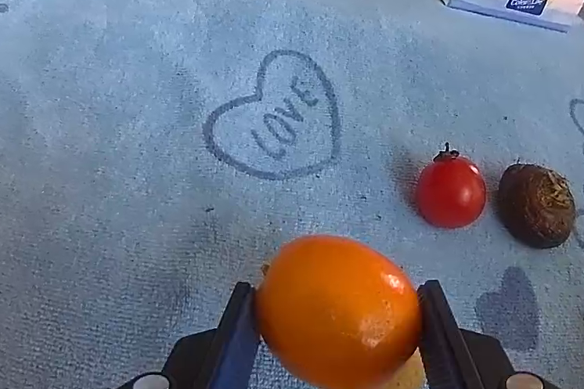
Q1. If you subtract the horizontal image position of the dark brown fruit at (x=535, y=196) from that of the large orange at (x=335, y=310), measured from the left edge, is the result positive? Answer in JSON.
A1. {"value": "no"}

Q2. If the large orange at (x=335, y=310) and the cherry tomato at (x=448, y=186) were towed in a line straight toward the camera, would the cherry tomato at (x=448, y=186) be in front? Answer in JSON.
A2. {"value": "no"}

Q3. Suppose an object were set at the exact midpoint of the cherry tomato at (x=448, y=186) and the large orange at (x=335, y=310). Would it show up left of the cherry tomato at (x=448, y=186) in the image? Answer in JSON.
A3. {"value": "yes"}

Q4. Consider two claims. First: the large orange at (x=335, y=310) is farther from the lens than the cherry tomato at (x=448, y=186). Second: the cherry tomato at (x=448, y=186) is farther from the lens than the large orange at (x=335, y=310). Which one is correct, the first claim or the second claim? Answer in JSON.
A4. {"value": "the second claim"}

